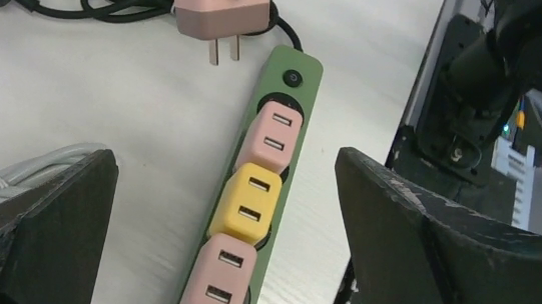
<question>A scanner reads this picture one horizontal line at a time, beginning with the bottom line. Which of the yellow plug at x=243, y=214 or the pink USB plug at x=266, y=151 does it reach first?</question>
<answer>the yellow plug</answer>
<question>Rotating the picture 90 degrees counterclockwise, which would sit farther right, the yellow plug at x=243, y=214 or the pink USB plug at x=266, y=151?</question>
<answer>the yellow plug</answer>
